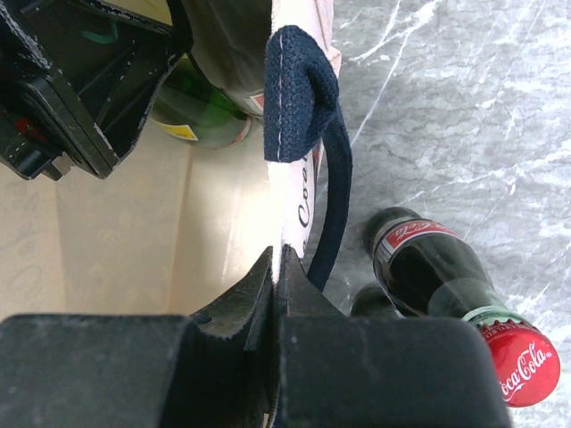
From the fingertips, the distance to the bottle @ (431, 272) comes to 7.8 centimetres.
